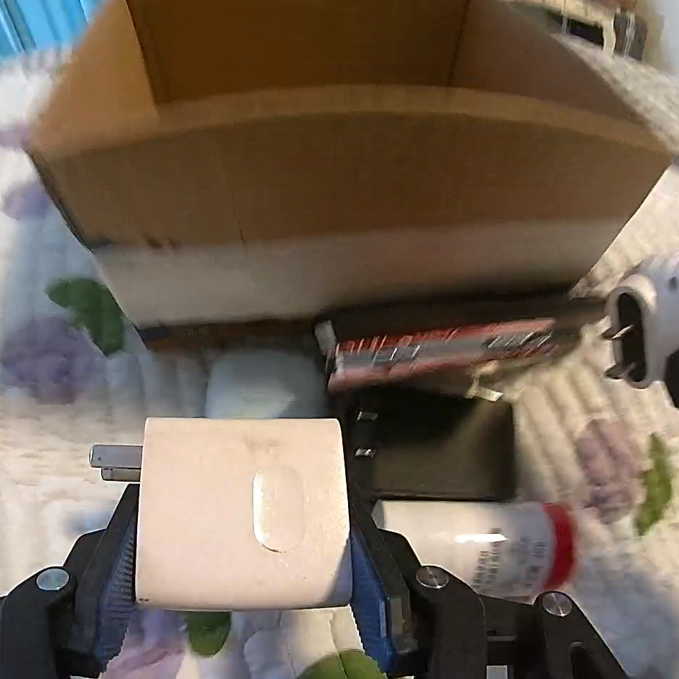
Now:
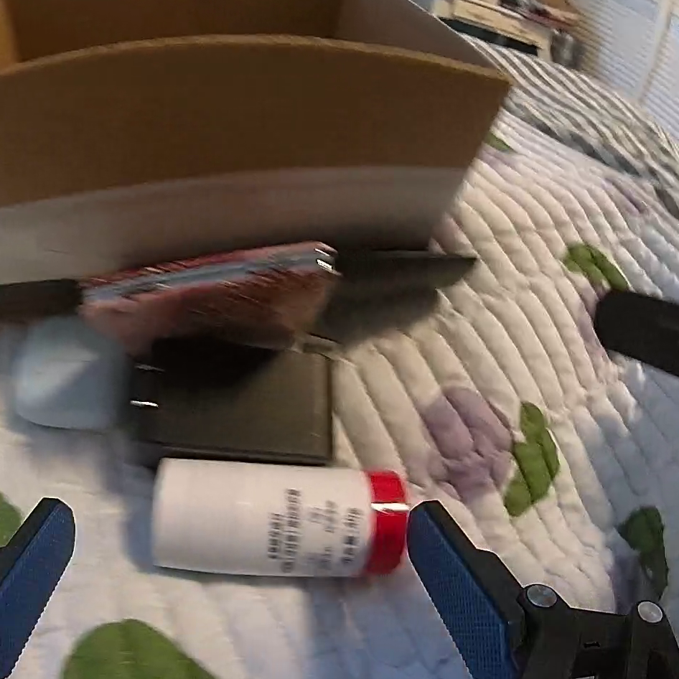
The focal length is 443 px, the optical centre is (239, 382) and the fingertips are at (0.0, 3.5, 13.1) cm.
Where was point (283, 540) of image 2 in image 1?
[485, 573]
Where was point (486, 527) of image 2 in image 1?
[621, 546]
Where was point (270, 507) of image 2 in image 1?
[479, 544]
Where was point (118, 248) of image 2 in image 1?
[311, 292]
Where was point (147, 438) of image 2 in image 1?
[366, 484]
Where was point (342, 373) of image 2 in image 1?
[516, 413]
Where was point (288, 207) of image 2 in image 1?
[463, 258]
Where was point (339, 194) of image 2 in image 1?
[511, 246]
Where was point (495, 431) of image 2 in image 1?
[630, 459]
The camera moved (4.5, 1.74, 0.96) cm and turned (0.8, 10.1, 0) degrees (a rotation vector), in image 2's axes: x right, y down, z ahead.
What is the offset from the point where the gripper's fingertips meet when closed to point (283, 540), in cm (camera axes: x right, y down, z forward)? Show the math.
Same point in image 1: (485, 573)
Lens distortion: too large to triangulate
Estimated depth ≈ 11.8 cm
Right of the camera ≈ 1.2 cm
Down from the camera ≈ 4.4 cm
From the fingertips = (right, down, depth) - fingertips = (1.2, 4.4, 11.8) - (0.0, 3.5, 13.1) = (1.2, 0.9, -1.3) cm
Between the fingers? yes
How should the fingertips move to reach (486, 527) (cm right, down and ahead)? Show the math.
Same point in image 1: (621, 546)
Lens distortion: too large to triangulate
Estimated depth ≈ 14.0 cm
Right of the camera ≈ 9.3 cm
Down from the camera ≈ 5.4 cm
From the fingertips = (right, down, depth) - fingertips = (9.3, 5.4, 14.0) - (0.0, 3.5, 13.1) = (9.3, 1.9, 0.9) cm
Between the fingers? no
